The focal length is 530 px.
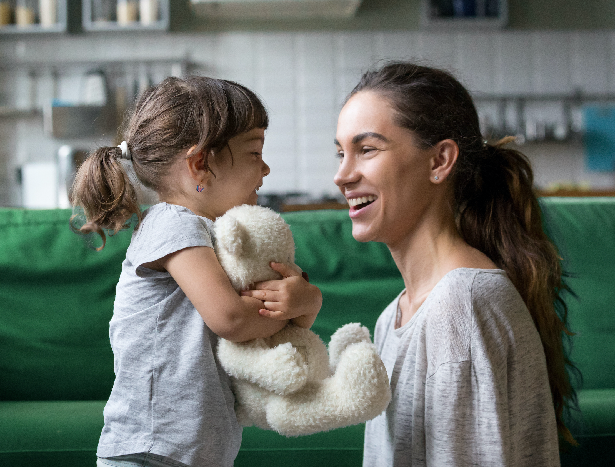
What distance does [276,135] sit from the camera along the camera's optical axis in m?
4.66

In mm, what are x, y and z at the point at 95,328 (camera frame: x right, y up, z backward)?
(-641, -286, -1611)

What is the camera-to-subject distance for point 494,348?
892mm

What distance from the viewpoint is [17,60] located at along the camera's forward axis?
15.0ft

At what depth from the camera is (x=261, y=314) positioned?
773mm

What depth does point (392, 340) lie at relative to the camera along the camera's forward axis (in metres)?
1.12

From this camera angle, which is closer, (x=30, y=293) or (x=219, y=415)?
(x=219, y=415)

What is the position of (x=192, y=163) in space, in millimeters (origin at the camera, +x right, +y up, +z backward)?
(-189, 115, -874)

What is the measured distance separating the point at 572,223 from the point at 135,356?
1458 mm

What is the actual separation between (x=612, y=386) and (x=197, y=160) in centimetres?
148

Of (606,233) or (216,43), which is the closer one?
(606,233)

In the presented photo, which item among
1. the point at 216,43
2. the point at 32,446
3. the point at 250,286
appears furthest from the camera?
the point at 216,43

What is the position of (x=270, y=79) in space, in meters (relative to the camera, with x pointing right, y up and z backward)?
(-0.32, 1.33, -4.63)

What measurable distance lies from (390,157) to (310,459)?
786mm

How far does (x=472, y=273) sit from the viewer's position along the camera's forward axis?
0.93m

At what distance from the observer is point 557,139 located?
4.61 m

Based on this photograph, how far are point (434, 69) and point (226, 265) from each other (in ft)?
2.08

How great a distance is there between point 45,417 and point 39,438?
0.23 feet

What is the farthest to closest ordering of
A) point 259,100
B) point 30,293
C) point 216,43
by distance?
point 216,43 > point 30,293 > point 259,100

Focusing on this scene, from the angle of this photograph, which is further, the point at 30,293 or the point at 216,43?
the point at 216,43

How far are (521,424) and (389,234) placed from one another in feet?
1.39

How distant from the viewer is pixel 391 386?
102cm

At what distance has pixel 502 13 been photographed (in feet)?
14.7
